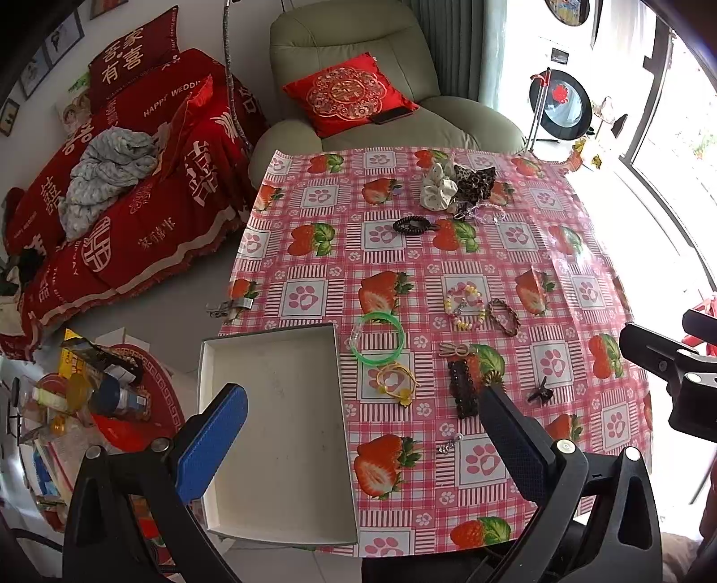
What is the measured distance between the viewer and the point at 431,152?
0.584 m

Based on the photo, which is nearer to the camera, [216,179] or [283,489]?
[283,489]

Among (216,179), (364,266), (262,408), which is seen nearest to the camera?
(262,408)

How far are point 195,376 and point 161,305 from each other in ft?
1.500

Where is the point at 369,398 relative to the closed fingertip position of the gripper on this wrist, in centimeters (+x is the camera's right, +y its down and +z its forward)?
(1.1, 8.4, 21.9)

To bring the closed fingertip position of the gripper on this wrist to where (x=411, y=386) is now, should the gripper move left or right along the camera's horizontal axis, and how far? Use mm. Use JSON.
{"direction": "right", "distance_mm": 66}

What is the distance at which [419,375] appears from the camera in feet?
1.172

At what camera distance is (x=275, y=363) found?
0.377 m

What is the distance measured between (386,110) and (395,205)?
0.674 m

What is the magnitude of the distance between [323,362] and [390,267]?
0.606 ft

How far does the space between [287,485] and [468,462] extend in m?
0.236

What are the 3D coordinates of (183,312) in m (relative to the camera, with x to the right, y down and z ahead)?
(-0.816, 0.026, 1.075)

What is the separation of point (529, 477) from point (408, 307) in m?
0.347

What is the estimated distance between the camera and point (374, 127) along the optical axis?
838 millimetres

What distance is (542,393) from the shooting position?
1.018 feet

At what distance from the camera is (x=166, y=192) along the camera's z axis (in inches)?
33.10

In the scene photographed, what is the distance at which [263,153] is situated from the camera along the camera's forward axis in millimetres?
766

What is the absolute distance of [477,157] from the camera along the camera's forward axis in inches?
22.43

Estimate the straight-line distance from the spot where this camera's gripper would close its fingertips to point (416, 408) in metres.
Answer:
0.239

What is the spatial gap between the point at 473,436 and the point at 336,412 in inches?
7.18

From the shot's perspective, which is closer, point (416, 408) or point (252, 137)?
point (416, 408)

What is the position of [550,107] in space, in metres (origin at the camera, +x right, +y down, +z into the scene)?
(1.241, -1.312, 1.135)

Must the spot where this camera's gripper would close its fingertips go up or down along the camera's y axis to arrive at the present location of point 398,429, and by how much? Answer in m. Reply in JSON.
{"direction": "down", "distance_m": 0.121}

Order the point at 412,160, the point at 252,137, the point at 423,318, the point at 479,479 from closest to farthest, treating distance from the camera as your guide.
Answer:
the point at 479,479
the point at 423,318
the point at 412,160
the point at 252,137

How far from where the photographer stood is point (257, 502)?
0.285 m

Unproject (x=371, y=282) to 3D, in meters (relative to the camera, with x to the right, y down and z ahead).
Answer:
(0.015, -0.038, 0.430)
